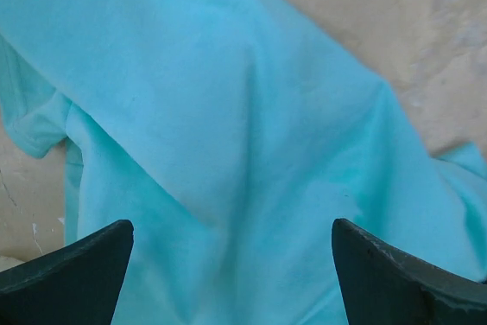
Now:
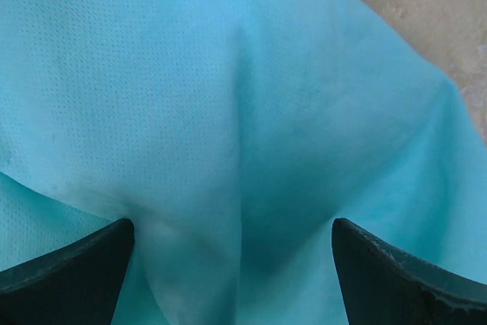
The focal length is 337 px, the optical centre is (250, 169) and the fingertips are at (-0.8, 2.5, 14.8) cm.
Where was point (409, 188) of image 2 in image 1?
[364, 160]
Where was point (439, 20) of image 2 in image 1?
[384, 47]
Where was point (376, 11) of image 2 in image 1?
[340, 42]
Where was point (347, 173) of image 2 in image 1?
[320, 141]
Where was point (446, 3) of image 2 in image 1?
[387, 36]
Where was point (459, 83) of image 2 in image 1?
[400, 89]
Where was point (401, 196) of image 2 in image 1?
[358, 165]
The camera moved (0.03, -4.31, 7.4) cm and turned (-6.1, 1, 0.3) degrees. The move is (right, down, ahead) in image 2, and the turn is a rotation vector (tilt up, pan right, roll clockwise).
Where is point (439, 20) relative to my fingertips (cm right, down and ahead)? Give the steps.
Match in image 1: (384, 47)
Lens distortion: small
Without the rotation = (384, 47) rotated by (6.1, -1, -0.3) degrees = (382, 5)
Disparity in x = 382 - 439 = -57 px
Pixels from centre = 382 - 250 = 132 px
Depth = (focal length * move right - pixels from centre * move ahead) / disparity = (337 * 0.03 - 132 * 7.4) / (-57) = (10.11 - 976.8) / (-57) = -966.69 / (-57) = 17.0 cm
Right of the camera ≈ 9.7 cm
Down from the camera ≈ -7.6 cm
Offset = (right, down, depth) - fingertips = (9.7, -7.6, 17.0) - (-0.8, 2.5, 14.8) = (10.5, -10.1, 2.2) cm
Between the fingers? no
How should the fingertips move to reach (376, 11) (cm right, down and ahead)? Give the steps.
Match in image 1: (340, 42)
Lens distortion: small
Without the rotation = (340, 42) rotated by (6.1, -1, -0.3) degrees = (337, -1)
Disparity in x = 337 - 376 = -39 px
Pixels from centre = 337 - 250 = 87 px
Depth = (focal length * move right - pixels from centre * move ahead) / disparity = (337 * 0.03 - 87 * 7.4) / (-39) = (10.11 - 643.8) / (-39) = -633.69 / (-39) = 16.2 cm
Right of the camera = (x - centre x) * depth / focal length = (376 - 250) * 16.2 / 337 = 6.1 cm
Down from the camera = (y - centre y) * depth / focal length = (11 - 169) * 16.2 / 337 = -7.6 cm
Offset = (right, down, depth) - fingertips = (6.1, -7.6, 16.2) - (-0.8, 2.5, 14.8) = (6.9, -10.1, 1.4) cm
Between the fingers? no
